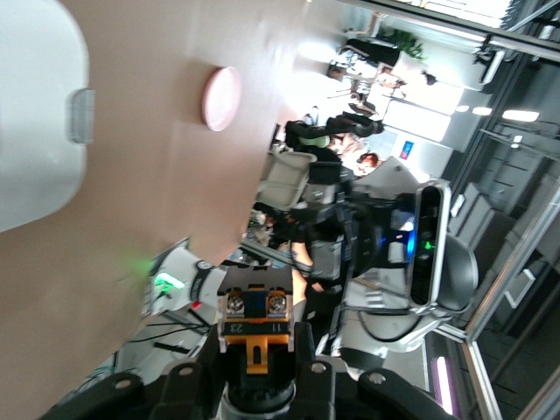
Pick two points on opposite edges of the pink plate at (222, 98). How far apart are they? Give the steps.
True size: about 18.0 cm
Edges: (215, 130), (227, 67)
Apparent size = sqrt((227 - 215)^2 + (130 - 67)^2) = 64 px
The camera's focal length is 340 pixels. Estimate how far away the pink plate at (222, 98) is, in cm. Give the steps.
Distance from the camera = focal length * true size / apparent size = 340 * 18.0 / 64 = 95.6 cm
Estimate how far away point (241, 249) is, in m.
1.748
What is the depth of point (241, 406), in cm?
13.3
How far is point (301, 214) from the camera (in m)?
0.267
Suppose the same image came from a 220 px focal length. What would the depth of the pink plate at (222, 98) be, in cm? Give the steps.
Distance from the camera = focal length * true size / apparent size = 220 * 18.0 / 64 = 61.9 cm
